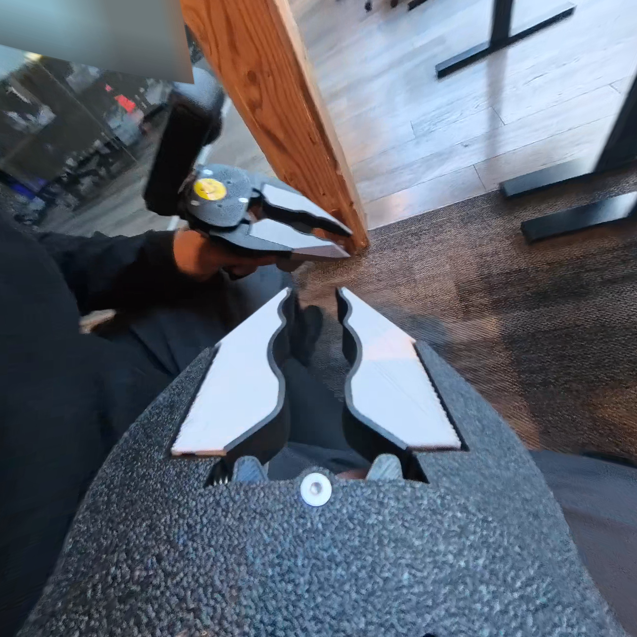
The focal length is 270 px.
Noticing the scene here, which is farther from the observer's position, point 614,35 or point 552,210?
point 614,35

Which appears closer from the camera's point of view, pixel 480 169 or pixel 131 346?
pixel 131 346

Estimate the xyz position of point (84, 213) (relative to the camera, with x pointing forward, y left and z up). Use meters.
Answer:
(3.387, 2.966, 1.327)

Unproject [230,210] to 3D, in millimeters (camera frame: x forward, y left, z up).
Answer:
(240, 79, 97)

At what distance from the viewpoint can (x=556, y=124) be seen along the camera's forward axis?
3.036 feet

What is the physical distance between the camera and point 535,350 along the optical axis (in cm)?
64.3

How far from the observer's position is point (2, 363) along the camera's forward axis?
156 mm

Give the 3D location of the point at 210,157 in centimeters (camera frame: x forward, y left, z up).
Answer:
(230.0, 92.7, 138.4)

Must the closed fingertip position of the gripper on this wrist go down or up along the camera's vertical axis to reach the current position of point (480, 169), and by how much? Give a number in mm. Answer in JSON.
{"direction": "up", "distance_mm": 530}

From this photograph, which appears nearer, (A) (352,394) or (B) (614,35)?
(A) (352,394)

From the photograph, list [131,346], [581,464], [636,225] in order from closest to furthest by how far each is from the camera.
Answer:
[581,464]
[131,346]
[636,225]

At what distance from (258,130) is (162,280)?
23.58 inches

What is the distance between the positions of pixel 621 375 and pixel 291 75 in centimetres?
96.0

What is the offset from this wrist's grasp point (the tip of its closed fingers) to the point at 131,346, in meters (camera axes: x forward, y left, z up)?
(0.118, 0.189, -0.043)

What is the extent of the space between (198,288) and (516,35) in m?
1.901

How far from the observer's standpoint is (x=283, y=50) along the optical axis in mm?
566

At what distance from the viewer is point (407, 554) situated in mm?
43

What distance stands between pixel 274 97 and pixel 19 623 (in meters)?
0.841

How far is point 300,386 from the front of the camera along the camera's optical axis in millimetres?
307

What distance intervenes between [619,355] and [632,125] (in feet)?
1.932

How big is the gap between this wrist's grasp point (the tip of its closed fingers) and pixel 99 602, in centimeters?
13.1

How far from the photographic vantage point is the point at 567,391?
582 millimetres

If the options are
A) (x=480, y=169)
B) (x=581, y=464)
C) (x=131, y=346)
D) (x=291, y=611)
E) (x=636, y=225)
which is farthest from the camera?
(x=480, y=169)

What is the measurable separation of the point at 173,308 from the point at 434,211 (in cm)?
96.5

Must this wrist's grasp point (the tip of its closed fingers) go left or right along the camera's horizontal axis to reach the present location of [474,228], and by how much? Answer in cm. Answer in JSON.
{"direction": "right", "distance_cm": 50.7}

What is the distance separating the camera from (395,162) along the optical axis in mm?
1206

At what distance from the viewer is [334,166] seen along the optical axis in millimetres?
768
